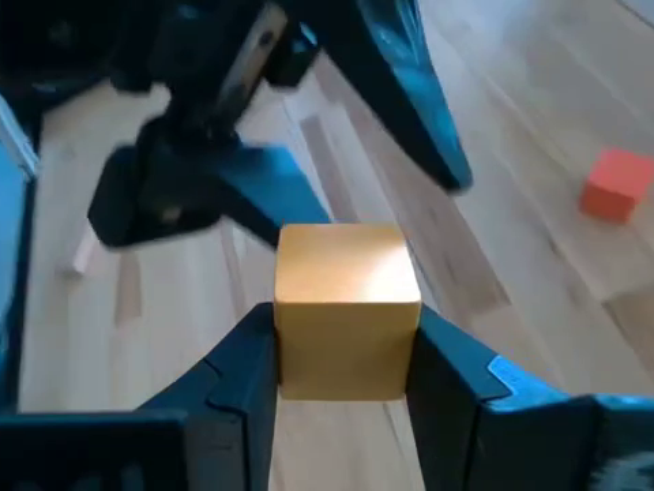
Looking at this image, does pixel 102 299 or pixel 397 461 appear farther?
pixel 102 299

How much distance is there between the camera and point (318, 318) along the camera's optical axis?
90 millimetres

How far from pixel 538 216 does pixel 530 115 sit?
9.0 cm

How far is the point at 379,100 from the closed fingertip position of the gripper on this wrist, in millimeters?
68

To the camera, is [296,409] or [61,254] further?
[61,254]

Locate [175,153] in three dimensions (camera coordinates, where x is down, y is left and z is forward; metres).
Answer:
(-0.032, 0.052, 0.148)

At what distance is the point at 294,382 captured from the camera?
9.9 centimetres

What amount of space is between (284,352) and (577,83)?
0.36m

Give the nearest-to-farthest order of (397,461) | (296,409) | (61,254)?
1. (397,461)
2. (296,409)
3. (61,254)

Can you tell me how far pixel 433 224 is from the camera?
331mm

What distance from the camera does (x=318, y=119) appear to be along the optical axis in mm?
413

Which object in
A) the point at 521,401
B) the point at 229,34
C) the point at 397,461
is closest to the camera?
the point at 521,401

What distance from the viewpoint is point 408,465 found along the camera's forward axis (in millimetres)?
262

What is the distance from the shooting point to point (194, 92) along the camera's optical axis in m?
0.14

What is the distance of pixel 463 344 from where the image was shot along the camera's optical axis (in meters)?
0.08

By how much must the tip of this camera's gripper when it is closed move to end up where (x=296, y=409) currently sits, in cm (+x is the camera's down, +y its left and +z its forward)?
(9.1, 2.3, 18.6)

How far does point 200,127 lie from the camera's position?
15.5cm

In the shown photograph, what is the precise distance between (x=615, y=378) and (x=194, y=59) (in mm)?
268

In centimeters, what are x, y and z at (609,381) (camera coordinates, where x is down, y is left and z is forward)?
(7.5, -15.6, 25.5)

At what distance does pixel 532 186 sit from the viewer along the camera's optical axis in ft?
1.06

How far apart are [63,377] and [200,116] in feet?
1.05

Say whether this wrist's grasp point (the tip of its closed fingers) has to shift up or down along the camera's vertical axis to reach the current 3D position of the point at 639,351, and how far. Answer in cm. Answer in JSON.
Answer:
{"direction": "down", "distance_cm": 4.0}

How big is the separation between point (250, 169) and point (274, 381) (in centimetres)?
9.0

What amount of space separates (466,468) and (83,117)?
0.60 m

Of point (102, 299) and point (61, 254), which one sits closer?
point (102, 299)

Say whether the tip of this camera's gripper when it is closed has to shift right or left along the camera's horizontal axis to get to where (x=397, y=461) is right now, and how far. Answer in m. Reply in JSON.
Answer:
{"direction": "right", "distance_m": 0.039}

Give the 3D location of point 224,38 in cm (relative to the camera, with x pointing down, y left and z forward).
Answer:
(-6.4, 3.2, 13.5)
